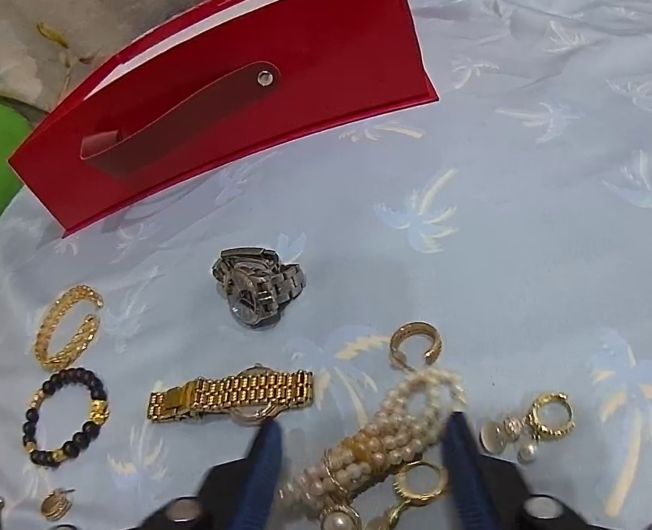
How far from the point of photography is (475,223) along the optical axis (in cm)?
17.2

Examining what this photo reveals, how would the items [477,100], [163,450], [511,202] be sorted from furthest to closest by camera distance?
[477,100] → [511,202] → [163,450]

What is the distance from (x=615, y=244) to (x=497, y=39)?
0.235 metres

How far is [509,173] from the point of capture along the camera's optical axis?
0.612 ft

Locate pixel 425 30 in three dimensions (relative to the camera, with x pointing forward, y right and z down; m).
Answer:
(0.345, 0.084, -0.218)

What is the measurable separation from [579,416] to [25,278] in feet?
1.349

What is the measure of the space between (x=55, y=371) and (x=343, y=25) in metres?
0.260

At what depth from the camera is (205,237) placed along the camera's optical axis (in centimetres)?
23.6

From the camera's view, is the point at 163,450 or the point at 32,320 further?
the point at 32,320

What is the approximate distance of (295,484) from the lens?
0.398 feet

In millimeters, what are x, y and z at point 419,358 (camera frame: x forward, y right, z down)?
(140, 31, 31)

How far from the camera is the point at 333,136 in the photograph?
263mm

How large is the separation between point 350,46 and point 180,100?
0.363 feet

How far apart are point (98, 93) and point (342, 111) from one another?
167 millimetres

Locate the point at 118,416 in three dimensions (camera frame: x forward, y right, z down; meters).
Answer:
(0.171, -0.096, 0.065)

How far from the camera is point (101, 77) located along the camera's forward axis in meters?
0.416

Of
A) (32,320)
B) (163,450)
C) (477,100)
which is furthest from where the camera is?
(32,320)

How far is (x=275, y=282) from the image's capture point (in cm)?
17.2

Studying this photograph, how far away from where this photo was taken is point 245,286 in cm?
17.1

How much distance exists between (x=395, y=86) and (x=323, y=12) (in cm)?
6.7

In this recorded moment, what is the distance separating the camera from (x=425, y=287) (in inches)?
6.26

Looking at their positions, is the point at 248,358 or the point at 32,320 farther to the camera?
the point at 32,320

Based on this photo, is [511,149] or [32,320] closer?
[511,149]
